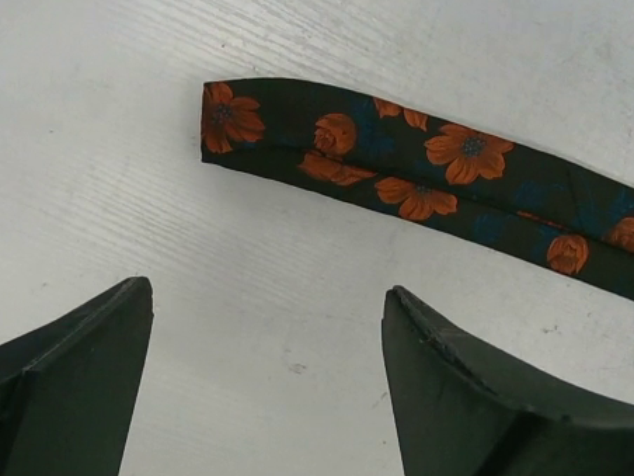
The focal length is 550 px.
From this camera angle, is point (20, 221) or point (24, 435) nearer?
point (24, 435)

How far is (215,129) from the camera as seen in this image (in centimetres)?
25.8

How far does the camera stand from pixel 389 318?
0.14 metres

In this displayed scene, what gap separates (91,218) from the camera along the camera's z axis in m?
0.27

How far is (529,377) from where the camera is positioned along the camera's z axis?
87mm

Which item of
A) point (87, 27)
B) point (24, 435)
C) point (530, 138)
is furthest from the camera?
point (530, 138)

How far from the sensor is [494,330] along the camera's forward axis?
317 millimetres

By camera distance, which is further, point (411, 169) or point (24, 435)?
point (411, 169)

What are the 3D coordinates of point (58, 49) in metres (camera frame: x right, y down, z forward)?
(-0.123, -0.089, 0.252)

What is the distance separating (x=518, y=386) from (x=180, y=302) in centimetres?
23.3

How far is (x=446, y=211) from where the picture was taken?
0.29 metres

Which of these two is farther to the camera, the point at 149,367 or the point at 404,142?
the point at 149,367

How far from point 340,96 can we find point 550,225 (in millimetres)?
136

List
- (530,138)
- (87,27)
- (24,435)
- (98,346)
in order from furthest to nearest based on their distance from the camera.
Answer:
(530,138)
(87,27)
(98,346)
(24,435)

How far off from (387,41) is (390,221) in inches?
3.54

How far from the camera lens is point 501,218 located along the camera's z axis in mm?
298

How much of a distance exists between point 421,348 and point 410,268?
197 millimetres

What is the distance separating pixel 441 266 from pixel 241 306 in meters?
0.11

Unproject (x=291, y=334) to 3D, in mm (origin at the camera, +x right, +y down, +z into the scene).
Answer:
(-14, 53, 303)

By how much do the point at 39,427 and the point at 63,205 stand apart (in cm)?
21.3

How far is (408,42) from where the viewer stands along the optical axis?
0.27 meters

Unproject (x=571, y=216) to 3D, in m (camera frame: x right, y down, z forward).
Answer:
(0.135, -0.011, 0.300)

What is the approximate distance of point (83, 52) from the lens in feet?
0.83
